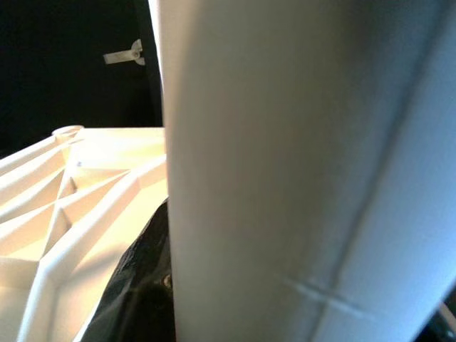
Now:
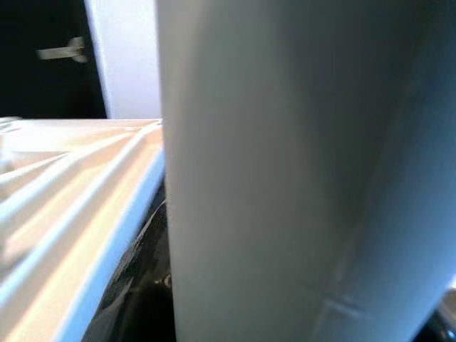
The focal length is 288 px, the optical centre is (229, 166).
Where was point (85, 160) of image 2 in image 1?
[148, 179]
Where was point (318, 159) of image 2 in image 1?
out of view
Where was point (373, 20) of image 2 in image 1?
out of view
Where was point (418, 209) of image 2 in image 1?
out of view
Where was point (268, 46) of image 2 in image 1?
out of view
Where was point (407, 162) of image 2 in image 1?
out of view
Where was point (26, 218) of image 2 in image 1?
[86, 261]
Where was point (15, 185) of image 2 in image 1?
[76, 212]
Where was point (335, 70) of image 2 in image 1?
out of view
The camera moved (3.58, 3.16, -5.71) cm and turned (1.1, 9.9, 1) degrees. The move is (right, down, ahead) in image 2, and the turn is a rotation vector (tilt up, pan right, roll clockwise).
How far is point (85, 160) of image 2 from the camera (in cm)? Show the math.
Match in image 1: (148, 179)
Lens distortion: small
Without the rotation = (148, 179) rotated by (-1.1, -9.9, -1) degrees = (91, 188)
Disparity in y = 188 − 160 = 28 px
Pixels from centre = 188 − 166 = 22 px
Depth = (focal length × move down − pixels from centre × move ahead) ÷ disparity = (288 × 3.16 − 22 × (-5.71)) ÷ 28 = (910.08 − (-125.62)) ÷ 28 = 1035.7 ÷ 28 = 37.0 cm
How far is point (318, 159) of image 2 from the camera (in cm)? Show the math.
Match in image 1: out of view, so can't triangulate
Depth by eye ≈ 4.9 cm
